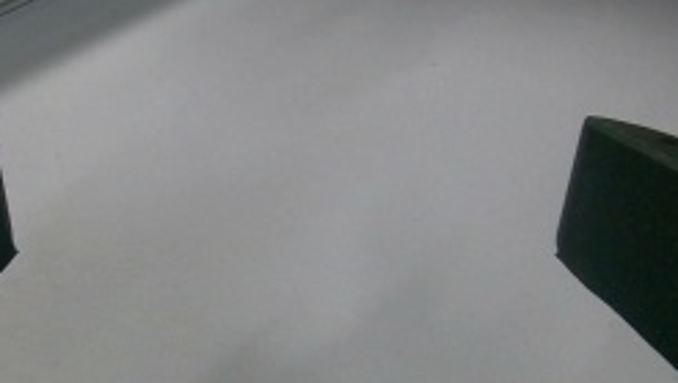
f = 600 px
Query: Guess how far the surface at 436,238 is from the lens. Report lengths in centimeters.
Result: Looks like 17.5 cm.
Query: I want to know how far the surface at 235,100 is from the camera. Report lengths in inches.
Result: The depth is 8.0 in.
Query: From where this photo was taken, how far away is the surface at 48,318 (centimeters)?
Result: Its depth is about 14.8 cm.
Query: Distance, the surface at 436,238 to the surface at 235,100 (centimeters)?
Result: About 8.2 cm apart.
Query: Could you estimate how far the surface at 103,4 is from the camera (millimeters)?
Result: About 234 mm from the camera.
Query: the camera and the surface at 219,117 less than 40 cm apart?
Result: yes
